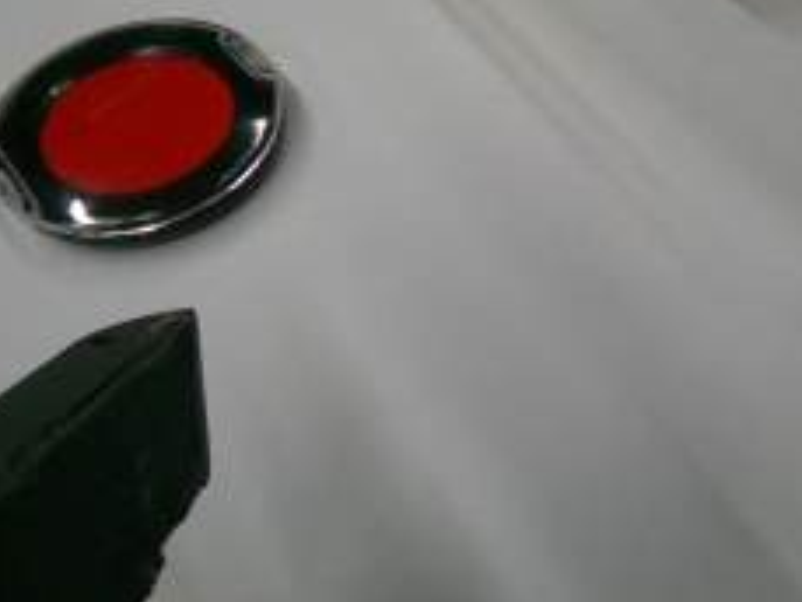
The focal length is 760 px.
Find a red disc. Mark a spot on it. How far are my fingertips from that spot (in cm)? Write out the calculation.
Where the fingertips would meet: at (559, 320), depth ≈ 11.2 cm
Red disc: at (138, 127), depth ≈ 16.0 cm
Forward = object depth − fingertip depth = 16.0 − 11.2 = 4.8 cm
Right of the fingertips ≈ -8.5 cm
Down from the fingertips ≈ -3.8 cm
Distance = √(forward² + right² + down²) = √(4.8² + (-8.5)² + (-3.8)²) = 10.5 cm
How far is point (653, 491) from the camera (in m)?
0.127
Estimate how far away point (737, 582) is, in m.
0.120
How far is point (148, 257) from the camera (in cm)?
15.2
